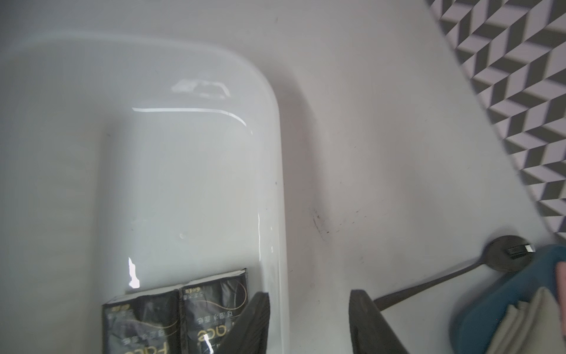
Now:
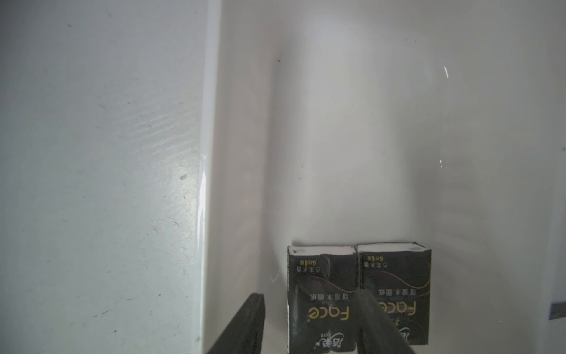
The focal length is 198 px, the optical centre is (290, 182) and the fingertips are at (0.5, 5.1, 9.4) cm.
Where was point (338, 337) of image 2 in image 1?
out of view
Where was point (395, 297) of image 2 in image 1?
[213, 323]
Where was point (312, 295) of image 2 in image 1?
[125, 339]
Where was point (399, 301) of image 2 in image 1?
[217, 325]
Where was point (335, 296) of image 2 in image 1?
[150, 335]
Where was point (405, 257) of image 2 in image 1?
[221, 284]
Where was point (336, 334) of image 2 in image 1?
out of view
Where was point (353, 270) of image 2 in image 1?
[172, 305]
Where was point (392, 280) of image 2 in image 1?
[210, 307]
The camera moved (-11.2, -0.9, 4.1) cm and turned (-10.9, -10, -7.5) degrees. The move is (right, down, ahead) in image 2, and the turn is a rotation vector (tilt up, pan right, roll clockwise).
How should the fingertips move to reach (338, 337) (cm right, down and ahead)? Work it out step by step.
Match in image 1: out of view, so can't triangulate
Depth by eye ~ 13.3 cm
Right of the camera ~ 3.2 cm
Down from the camera ~ 9.7 cm
Offset = (right, down, depth) - fingertips = (3.2, 9.7, 13.3) - (0.5, 5.1, 9.4) = (2.7, 4.6, 3.9) cm
Between the fingers? no
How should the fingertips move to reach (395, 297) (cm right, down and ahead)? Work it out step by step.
Match in image 1: (213, 323)
Lens distortion: small
Without the rotation = (213, 323) rotated by (10.9, 10, 7.5) degrees = (243, 260)
Parallax in x = 243 - 395 = -152 px
Pixels from centre = 243 - 290 = -47 px
Depth = (focal length * move right - pixels from centre * move ahead) / parallax = (198 * (-11.2) - (-47) * 4.1) / (-152) = (-2217.6 - (-192.7)) / (-152) = -2024.9 / (-152) = 13.3 cm
Right of the camera ~ 7.0 cm
Down from the camera ~ 7.2 cm
Offset = (right, down, depth) - fingertips = (7.0, 7.2, 13.3) - (0.5, 5.1, 9.4) = (6.5, 2.1, 3.9) cm
Between the fingers? no
